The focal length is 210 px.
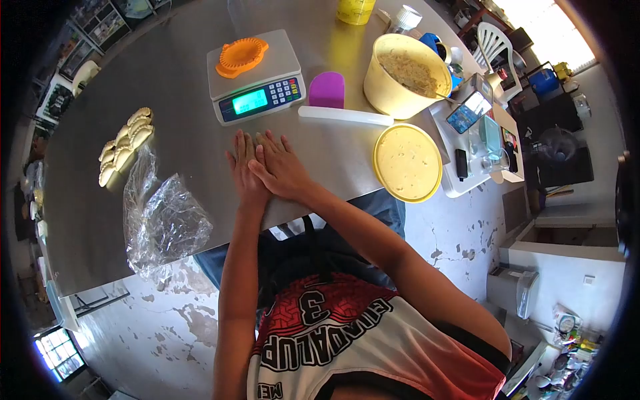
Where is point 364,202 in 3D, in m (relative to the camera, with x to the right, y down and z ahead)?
(0.115, -0.007, 0.523)

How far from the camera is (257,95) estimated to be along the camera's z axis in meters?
0.410

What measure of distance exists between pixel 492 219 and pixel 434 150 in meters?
1.712

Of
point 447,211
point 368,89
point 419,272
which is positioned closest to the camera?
point 419,272

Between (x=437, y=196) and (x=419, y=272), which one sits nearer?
(x=419, y=272)

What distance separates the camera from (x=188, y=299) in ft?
3.813

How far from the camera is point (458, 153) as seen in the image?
1.754 ft

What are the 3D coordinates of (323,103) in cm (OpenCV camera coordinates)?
(0.8, -24.3, 44.5)

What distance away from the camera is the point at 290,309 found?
1.164 feet

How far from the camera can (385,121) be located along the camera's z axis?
0.447 meters

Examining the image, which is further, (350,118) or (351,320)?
(350,118)

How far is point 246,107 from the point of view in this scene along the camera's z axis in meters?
0.415

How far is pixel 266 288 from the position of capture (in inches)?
17.72

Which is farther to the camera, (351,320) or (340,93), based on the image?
(340,93)

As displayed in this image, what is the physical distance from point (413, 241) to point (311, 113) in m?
1.269

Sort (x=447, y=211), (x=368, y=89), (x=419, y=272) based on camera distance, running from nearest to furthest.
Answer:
(x=419, y=272) < (x=368, y=89) < (x=447, y=211)

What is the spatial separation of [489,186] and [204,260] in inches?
87.04

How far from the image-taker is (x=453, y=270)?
53.69 inches

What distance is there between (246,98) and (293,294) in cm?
45.9

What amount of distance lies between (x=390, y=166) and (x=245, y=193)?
0.326 m

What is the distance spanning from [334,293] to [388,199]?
10.66 inches

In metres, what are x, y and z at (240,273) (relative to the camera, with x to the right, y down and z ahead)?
(-0.147, 0.127, 0.344)

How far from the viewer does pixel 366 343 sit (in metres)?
0.214
